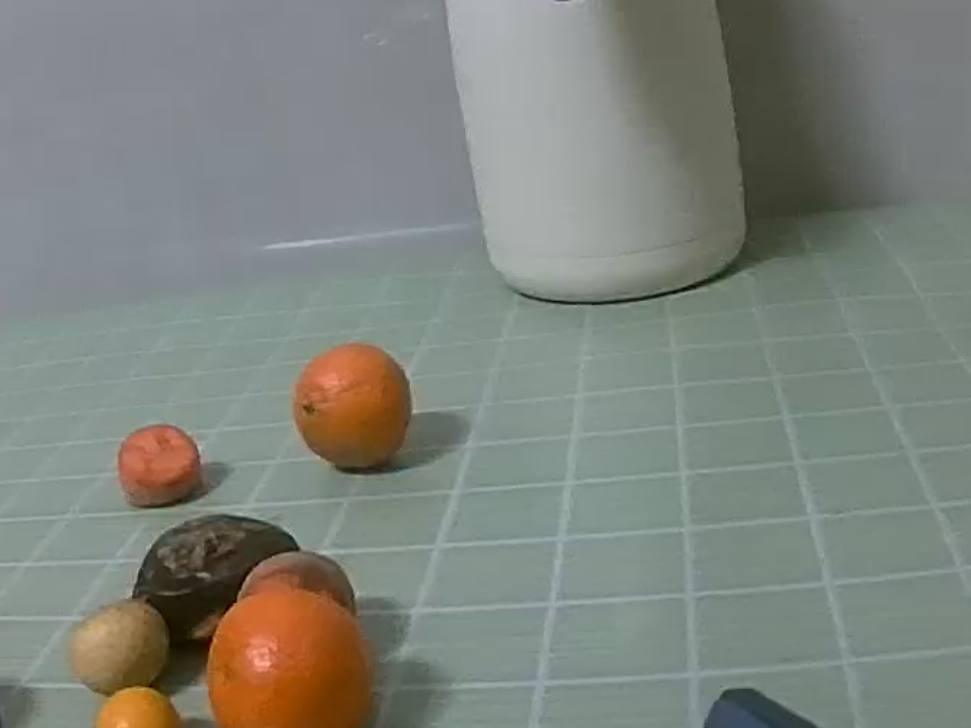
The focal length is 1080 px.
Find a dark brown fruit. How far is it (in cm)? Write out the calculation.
Location: (192, 571)
Endpoints: (159, 612), (250, 518)
Span in the image = √((250 - 159)² + (612 - 518)²) = 131 px
Actual span ≈ 3.7 cm
Depth = focal length · actual span / span in the image = 1080 · 3.7 / 131 = 30.5 cm
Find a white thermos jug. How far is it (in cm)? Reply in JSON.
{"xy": [603, 146], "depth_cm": 45.0}
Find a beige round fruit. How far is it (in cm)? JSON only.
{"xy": [119, 644], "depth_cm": 27.3}
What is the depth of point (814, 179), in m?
0.554
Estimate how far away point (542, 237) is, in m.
0.483
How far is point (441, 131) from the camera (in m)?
0.604
